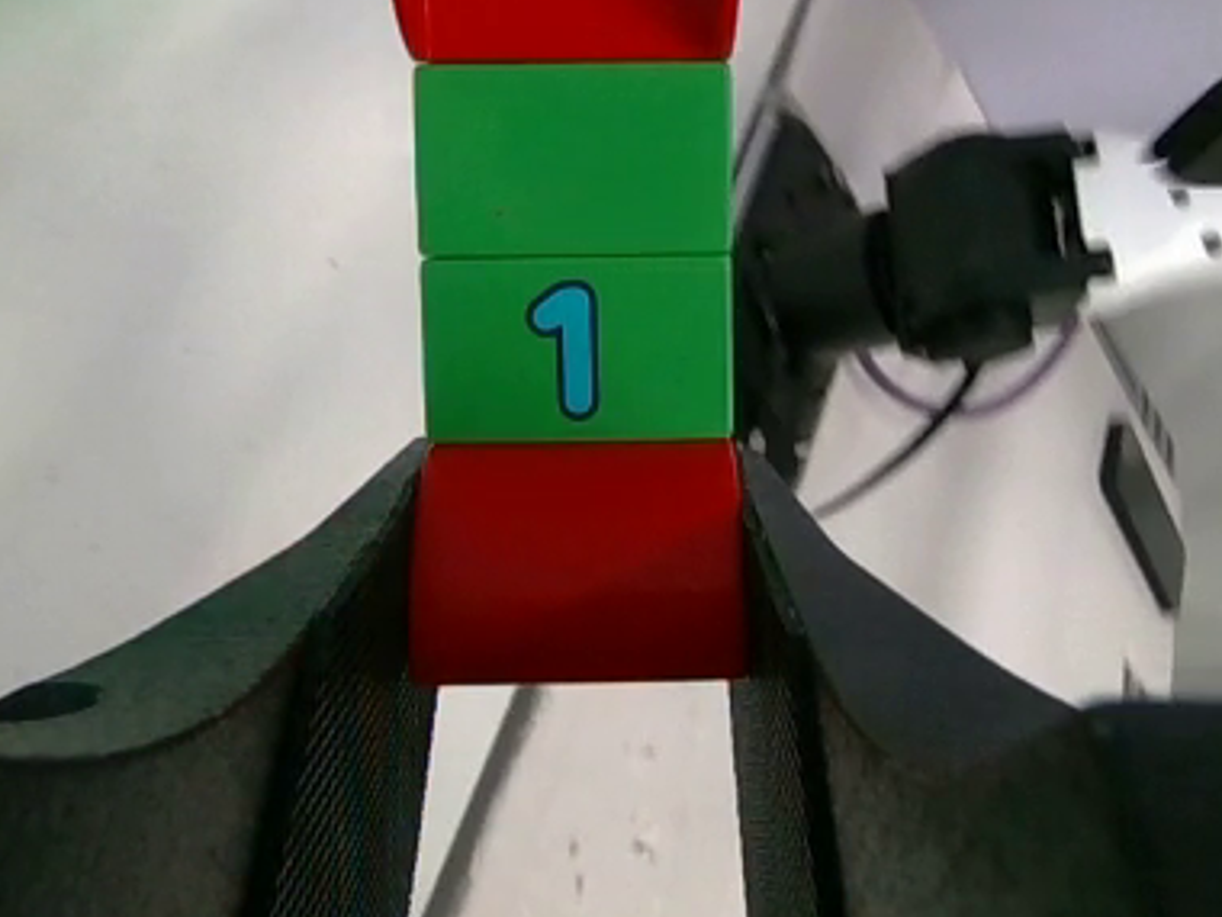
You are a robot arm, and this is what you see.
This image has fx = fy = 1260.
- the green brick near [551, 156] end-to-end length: 3.0 centimeters.
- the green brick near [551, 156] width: 1.8 centimeters.
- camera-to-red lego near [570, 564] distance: 11.8 centimeters.
